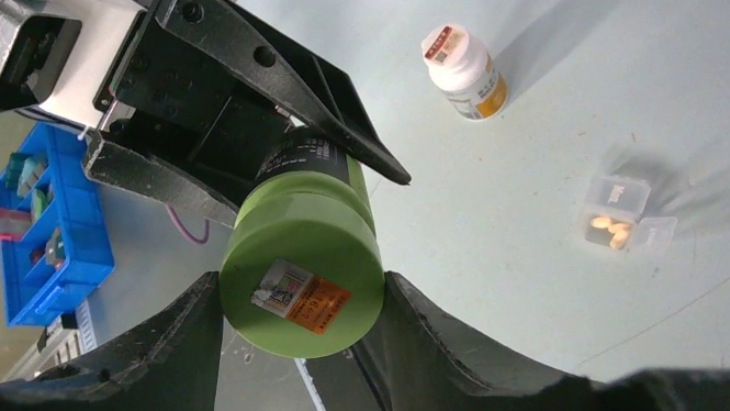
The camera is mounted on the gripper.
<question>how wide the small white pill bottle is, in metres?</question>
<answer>0.048 meters.</answer>
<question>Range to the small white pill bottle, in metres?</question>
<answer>0.391 meters.</answer>
